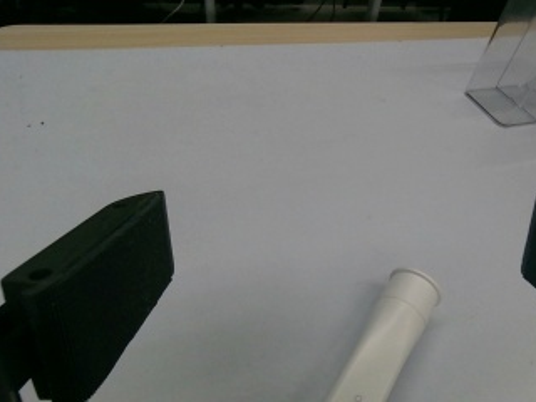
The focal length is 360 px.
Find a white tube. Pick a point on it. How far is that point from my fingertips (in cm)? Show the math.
Where the fingertips would meet: at (355, 207), depth: about 11.2 cm
White tube: at (387, 334), depth: about 15.6 cm
Ahead = object depth - fingertip depth = 15.6 - 11.2 = 4.4 cm
Right of the fingertips: about 1.8 cm
Down from the fingertips: about 5.5 cm
Straight-line distance = sqrt(ahead^2 + right^2 + down^2) = sqrt(4.4^2 + 1.8^2 + 5.5^2) = 7.3 cm
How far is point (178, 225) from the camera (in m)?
0.204
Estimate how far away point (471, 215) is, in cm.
24.2
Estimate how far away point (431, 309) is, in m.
0.169
